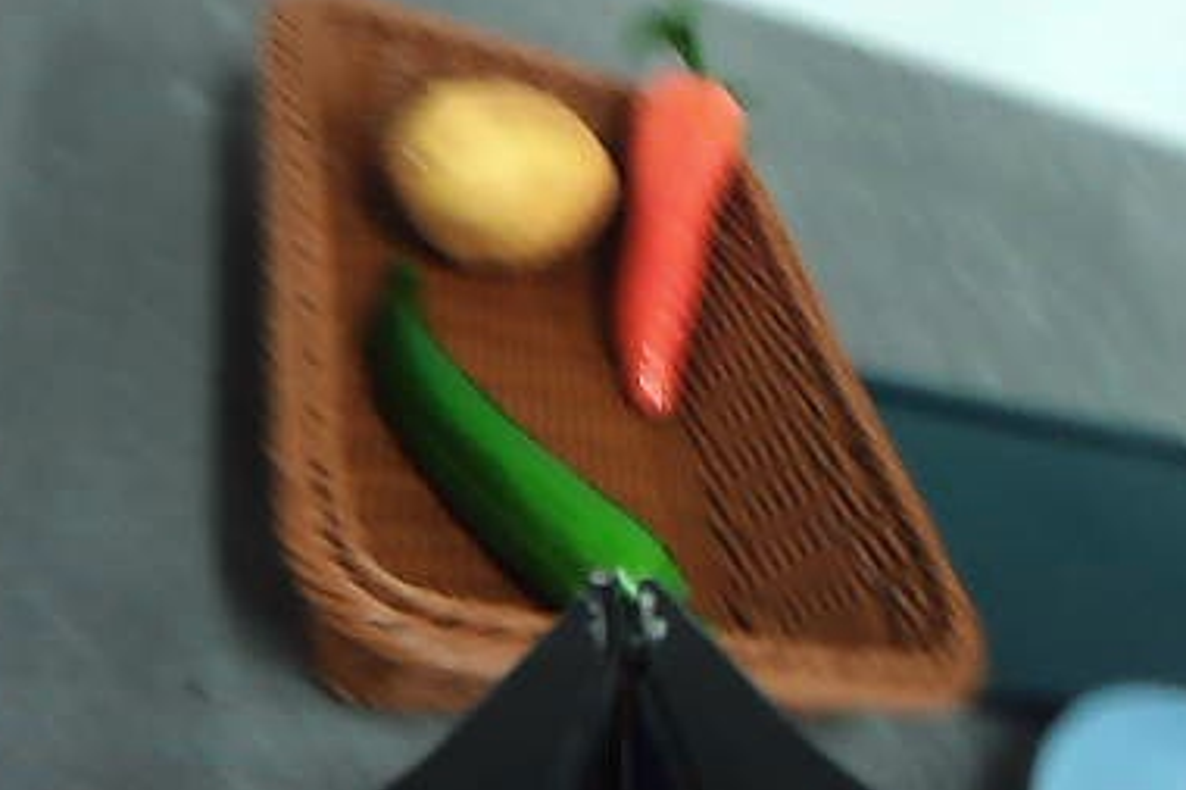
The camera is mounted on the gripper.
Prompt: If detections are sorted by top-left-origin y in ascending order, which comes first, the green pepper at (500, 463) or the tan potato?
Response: The tan potato.

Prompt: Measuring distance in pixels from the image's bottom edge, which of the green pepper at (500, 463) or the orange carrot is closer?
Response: The green pepper.

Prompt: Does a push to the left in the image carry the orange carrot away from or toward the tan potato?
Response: Toward.

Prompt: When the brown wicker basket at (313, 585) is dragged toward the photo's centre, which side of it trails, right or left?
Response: Left.

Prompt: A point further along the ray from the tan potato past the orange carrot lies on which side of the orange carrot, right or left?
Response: Right.

